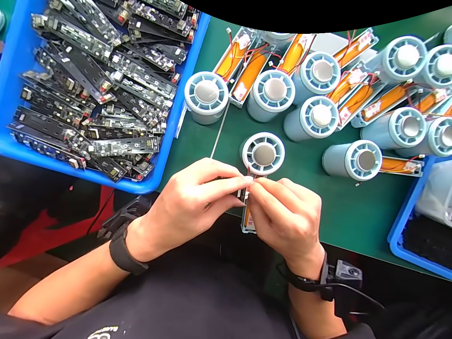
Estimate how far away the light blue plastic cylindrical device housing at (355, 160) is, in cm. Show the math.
Edges: (321, 160), (382, 160)
Actual size ≈ 9.4 cm
Size in the image = 382 - 321 = 61 px
Focal length ≈ 190 px
Distance = focal length × actual size / size in the image = 190 × 9.4 / 61 = 29.3 cm
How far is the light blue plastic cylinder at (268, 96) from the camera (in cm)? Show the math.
Edges: (269, 69), (269, 121)
Actual size ≈ 7.7 cm
Size in the image = 121 - 69 = 52 px
Distance = focal length × actual size / size in the image = 190 × 7.7 / 52 = 28.1 cm
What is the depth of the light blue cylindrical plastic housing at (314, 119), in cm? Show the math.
Edges: (284, 119), (339, 119)
Actual size ≈ 8.4 cm
Size in the image = 339 - 284 = 55 px
Distance = focal length × actual size / size in the image = 190 × 8.4 / 55 = 29.0 cm
